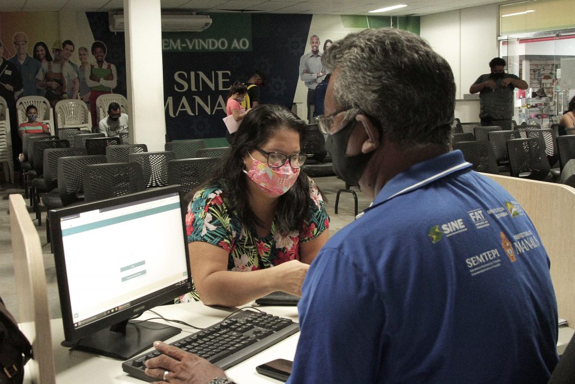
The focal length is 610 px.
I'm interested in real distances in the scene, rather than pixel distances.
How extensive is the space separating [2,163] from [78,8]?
315 cm

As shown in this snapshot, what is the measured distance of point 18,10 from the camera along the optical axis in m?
11.1

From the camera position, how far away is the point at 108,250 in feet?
5.26

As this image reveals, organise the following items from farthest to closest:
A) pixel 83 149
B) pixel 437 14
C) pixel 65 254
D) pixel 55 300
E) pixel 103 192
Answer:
1. pixel 437 14
2. pixel 83 149
3. pixel 55 300
4. pixel 103 192
5. pixel 65 254

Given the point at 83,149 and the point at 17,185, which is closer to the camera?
the point at 83,149

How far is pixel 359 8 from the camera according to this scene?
1254cm

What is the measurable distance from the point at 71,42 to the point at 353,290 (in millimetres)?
11977

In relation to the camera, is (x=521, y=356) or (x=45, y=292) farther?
(x=45, y=292)

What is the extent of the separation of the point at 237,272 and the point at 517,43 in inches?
454

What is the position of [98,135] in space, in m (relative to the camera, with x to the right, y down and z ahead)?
(-2.49, -0.74, 8.01)

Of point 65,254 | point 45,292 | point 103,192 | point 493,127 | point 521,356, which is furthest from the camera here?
point 493,127

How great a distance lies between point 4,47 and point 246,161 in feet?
35.0

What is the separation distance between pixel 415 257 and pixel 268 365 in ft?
2.39

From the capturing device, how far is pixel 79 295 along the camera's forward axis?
1.52 m

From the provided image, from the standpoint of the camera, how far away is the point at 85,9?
11.5 metres

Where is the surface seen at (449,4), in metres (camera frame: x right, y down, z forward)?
(3.25, -3.75, 12.19)

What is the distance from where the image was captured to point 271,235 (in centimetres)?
224

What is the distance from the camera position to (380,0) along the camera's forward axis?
11289 millimetres

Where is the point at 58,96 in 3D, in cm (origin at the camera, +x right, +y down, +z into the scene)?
(-441, -183, 1171)

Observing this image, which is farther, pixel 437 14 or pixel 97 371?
pixel 437 14

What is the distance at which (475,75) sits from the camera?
1284 cm

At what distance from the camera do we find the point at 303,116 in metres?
13.4

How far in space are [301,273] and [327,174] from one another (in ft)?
17.5
